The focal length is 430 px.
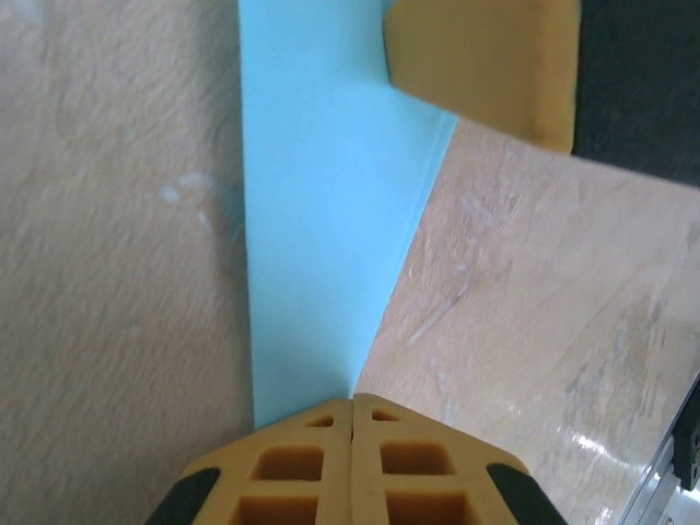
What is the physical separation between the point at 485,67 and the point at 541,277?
92mm

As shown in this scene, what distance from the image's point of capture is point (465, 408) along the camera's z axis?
0.125 meters

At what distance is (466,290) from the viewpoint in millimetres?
115

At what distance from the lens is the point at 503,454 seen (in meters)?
0.066

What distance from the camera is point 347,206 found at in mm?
84

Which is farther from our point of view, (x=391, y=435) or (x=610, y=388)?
(x=610, y=388)

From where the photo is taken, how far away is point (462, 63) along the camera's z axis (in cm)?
6.9

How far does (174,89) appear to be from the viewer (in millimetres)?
63

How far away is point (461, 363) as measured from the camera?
119 mm

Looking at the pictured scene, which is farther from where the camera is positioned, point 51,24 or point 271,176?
point 271,176

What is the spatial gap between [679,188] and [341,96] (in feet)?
0.688

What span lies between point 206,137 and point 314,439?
0.173ft

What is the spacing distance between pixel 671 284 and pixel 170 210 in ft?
0.851

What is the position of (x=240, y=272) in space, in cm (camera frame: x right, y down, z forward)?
(-1.8, 0.2, 7.4)

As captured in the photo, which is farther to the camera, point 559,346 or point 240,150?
point 559,346

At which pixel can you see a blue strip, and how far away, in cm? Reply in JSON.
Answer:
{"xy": [317, 219], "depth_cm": 8.1}

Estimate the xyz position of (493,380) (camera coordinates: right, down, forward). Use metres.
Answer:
(0.046, 0.037, 0.132)

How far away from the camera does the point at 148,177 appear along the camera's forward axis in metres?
0.062
